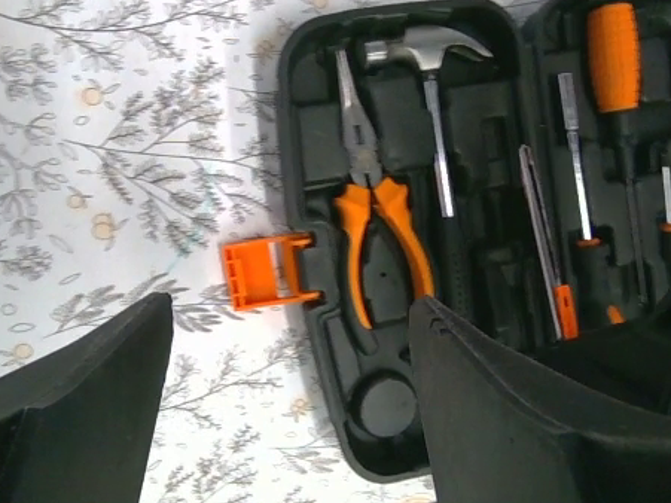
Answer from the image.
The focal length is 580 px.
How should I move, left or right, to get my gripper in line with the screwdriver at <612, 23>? right
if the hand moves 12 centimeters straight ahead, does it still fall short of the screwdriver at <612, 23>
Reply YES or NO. YES.
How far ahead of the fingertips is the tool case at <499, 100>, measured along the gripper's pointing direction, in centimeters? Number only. 18.3
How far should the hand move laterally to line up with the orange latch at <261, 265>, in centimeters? left: 1.9
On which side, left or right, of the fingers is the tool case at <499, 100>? right
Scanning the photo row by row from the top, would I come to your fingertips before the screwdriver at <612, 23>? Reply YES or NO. NO.
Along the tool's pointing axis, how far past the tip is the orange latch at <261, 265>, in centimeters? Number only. 10.5
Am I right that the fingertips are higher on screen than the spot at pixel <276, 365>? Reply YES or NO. YES.
